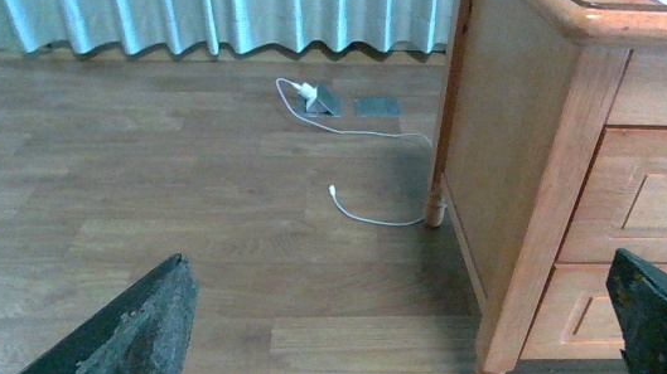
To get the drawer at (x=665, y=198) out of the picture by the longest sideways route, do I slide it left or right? left
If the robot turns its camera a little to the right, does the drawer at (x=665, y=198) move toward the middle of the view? yes
